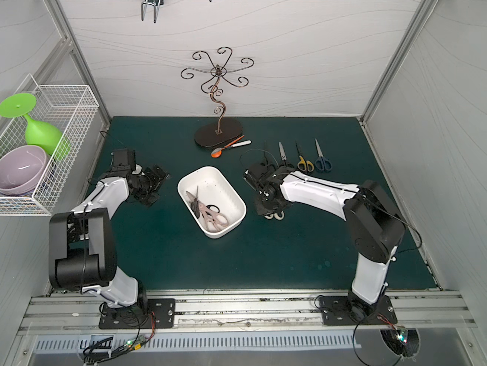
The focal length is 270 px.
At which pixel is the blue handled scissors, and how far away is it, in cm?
(322, 163), 107.4 cm
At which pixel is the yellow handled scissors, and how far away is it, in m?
(303, 165), 1.076 m
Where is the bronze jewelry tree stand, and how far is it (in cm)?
(222, 133), 116.5 cm
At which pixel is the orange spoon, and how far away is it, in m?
(216, 153), 1.112 m
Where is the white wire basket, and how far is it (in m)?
(22, 161), 0.624 m
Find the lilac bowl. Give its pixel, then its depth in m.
(18, 169), 0.628 m
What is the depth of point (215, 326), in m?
0.739
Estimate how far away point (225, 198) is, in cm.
98.4
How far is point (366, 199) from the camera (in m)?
0.553
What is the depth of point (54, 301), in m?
0.787
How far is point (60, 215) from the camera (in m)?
0.478
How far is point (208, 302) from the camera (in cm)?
77.9
